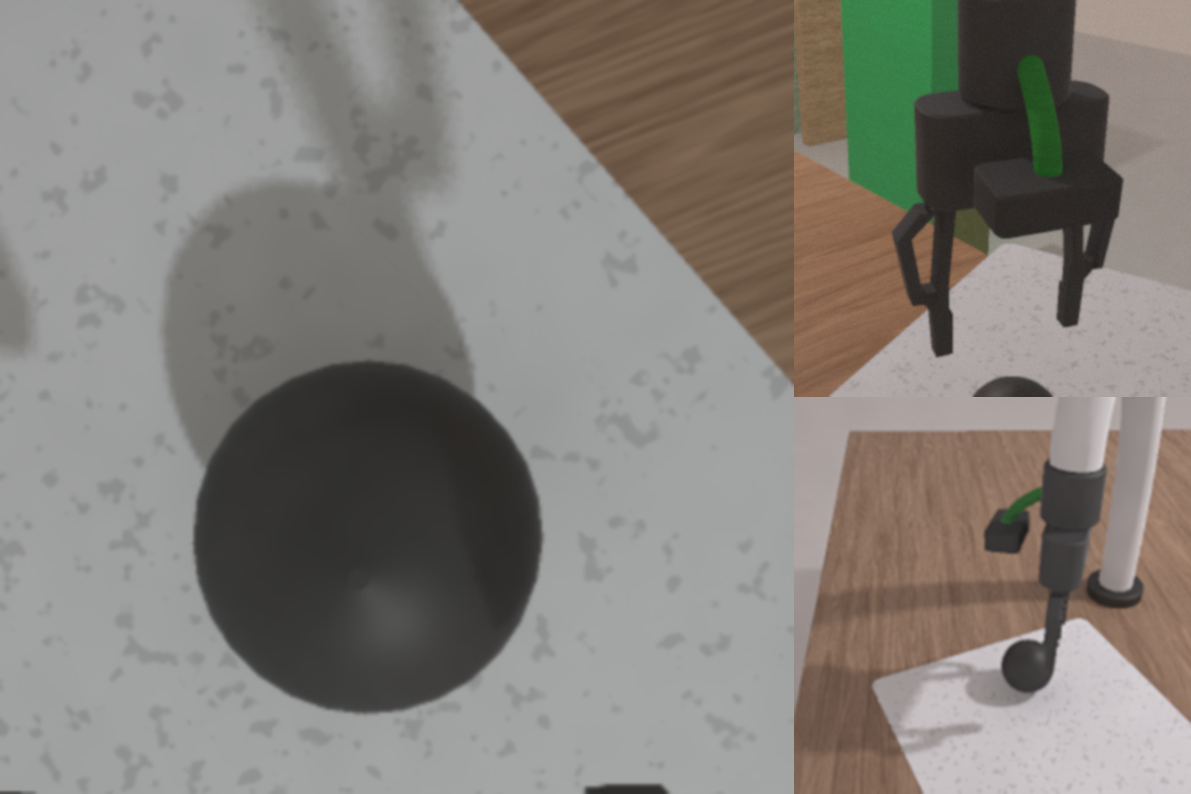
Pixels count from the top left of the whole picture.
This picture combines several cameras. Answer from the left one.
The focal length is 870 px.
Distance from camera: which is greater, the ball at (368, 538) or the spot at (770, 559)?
The spot at (770, 559)
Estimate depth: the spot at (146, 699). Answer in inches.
8.3 inches
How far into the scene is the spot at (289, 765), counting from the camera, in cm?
21.1 centimetres
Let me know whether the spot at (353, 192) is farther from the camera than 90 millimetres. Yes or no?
Yes
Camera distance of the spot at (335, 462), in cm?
14.3 centimetres
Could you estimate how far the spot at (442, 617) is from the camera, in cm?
14.2 centimetres
